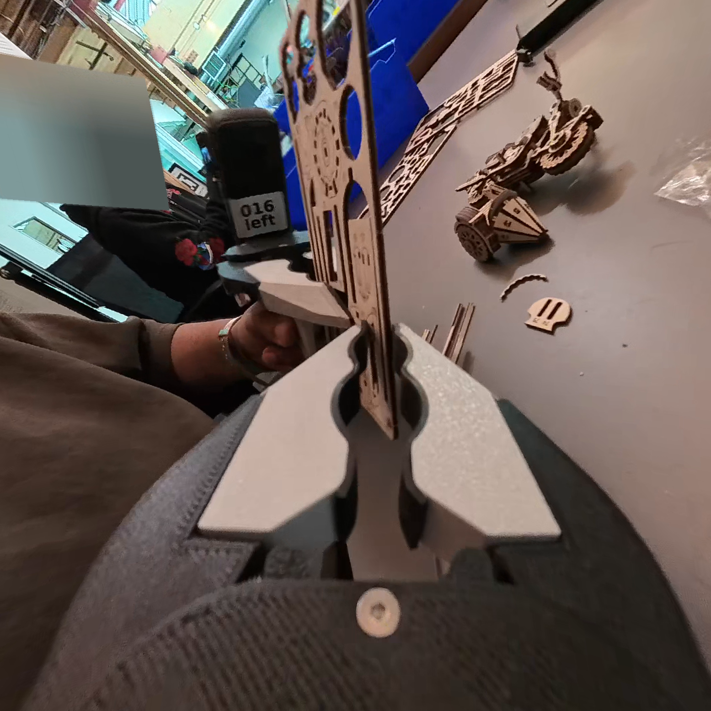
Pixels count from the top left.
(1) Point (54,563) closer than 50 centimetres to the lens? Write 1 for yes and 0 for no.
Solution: 1
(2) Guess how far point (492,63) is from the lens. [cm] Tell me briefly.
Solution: About 49.8 centimetres.
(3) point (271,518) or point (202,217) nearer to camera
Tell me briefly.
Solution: Point (271,518).
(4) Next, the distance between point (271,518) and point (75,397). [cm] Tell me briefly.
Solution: Approximately 33.0 centimetres.
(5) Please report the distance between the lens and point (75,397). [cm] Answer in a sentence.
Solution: That's 32.0 centimetres.
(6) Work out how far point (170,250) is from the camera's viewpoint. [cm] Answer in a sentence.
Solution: Its depth is about 116.5 centimetres.
